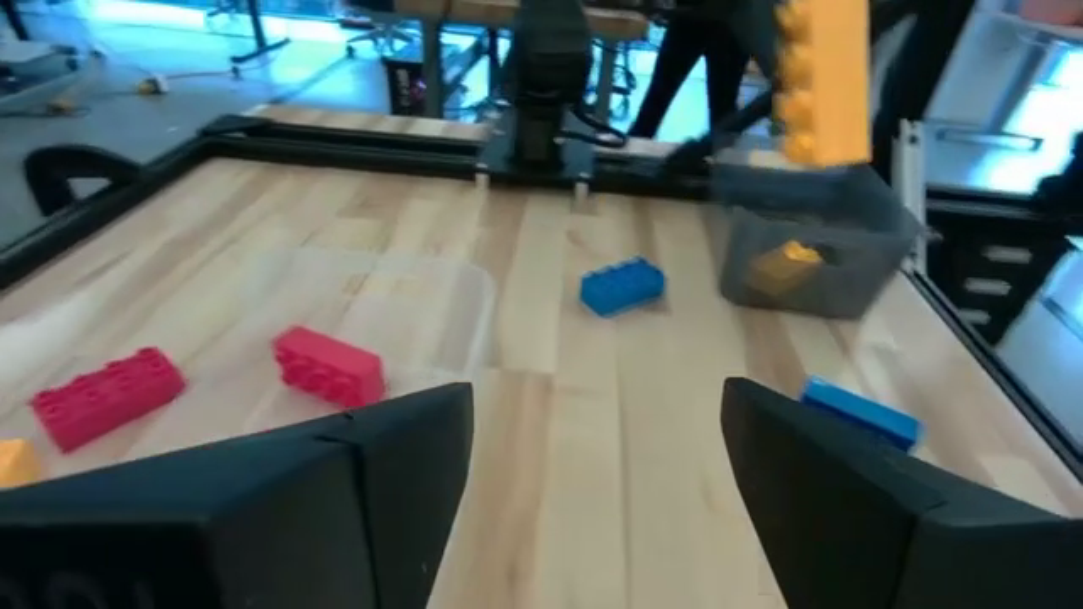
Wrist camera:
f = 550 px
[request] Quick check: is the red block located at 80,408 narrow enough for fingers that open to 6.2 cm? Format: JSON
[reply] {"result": true}
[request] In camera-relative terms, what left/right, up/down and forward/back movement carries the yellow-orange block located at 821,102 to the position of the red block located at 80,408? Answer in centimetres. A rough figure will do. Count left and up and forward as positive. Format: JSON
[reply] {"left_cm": 35, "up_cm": -13, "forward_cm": 9}
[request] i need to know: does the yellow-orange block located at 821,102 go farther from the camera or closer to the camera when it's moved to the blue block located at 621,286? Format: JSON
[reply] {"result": "farther"}
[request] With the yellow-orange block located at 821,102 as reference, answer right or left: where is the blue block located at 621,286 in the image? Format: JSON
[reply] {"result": "left"}
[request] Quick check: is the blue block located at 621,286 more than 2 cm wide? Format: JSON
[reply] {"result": true}
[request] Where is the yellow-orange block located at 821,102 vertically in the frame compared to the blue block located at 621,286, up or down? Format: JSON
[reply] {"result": "up"}
